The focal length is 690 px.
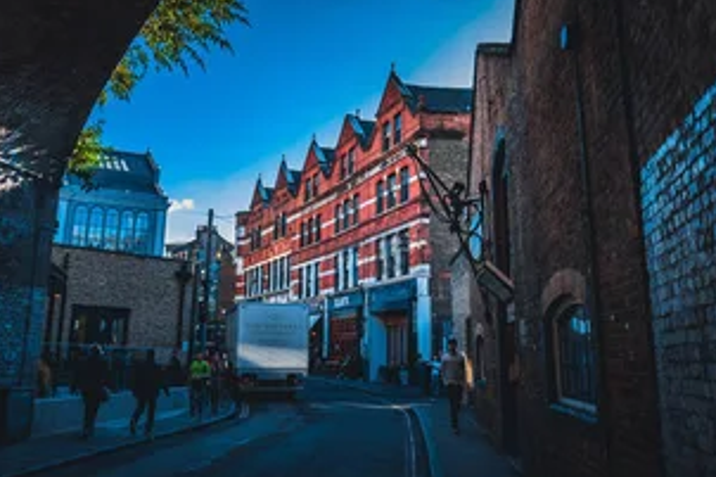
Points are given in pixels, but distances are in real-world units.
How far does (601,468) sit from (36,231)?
10815 mm

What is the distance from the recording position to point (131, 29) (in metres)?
9.48

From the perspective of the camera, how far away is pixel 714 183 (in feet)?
12.2

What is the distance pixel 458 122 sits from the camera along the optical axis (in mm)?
33997

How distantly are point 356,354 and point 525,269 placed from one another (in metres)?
29.1

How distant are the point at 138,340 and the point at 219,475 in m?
17.0

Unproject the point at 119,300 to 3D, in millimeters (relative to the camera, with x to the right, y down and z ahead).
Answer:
(-8942, 2229, 25696)

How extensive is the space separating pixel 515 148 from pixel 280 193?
4301 centimetres

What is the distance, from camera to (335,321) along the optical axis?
42.7m

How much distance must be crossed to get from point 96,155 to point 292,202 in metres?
35.0

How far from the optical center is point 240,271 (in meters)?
62.7

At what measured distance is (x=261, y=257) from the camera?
2229 inches

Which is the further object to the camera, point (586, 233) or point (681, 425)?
point (586, 233)

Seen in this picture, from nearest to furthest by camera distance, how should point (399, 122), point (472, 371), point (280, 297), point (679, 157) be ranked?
1. point (679, 157)
2. point (472, 371)
3. point (399, 122)
4. point (280, 297)

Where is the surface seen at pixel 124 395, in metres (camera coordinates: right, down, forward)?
(-6.07, 3.99, 18.04)

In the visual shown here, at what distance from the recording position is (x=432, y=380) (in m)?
27.8

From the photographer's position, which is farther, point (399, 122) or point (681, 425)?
point (399, 122)

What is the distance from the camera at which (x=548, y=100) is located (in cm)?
825

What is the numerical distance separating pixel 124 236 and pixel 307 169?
13.3 metres

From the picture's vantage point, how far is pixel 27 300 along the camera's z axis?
1292 cm

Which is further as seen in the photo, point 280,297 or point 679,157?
point 280,297

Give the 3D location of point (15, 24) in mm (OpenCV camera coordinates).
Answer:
(-4595, -2866, 8785)

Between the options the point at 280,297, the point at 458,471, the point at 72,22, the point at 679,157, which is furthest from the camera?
the point at 280,297
